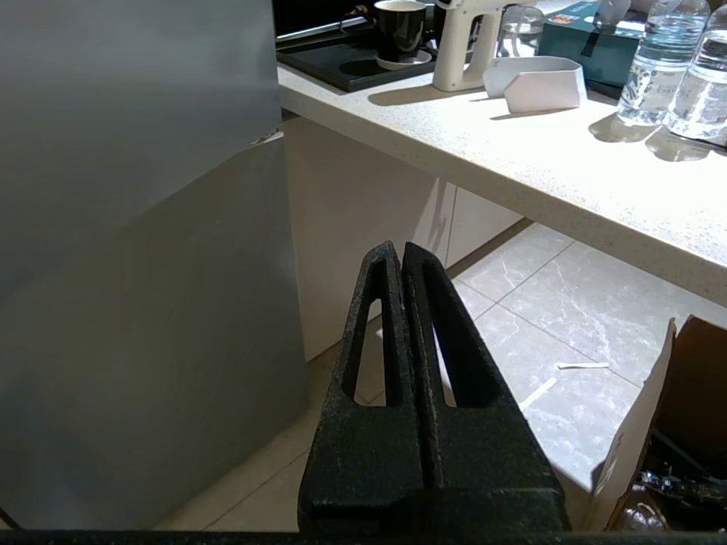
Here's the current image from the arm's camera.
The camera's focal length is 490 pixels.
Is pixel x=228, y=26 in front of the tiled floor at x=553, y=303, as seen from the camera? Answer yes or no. Yes.
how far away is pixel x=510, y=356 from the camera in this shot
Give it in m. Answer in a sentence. Along the camera's viewing axis, pixel x=510, y=356 is 1.333 m out.
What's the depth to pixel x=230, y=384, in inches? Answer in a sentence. Pixel x=230, y=384 is at a depth of 36.2 in.
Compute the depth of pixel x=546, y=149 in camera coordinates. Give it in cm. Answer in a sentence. In this image, the depth of pixel x=546, y=149 is roughly 57.7 cm.
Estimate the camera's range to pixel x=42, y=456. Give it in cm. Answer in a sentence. Seen from the camera, pixel x=42, y=456 lies at a depth of 72.8 cm.
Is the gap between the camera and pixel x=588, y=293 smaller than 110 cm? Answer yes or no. No.
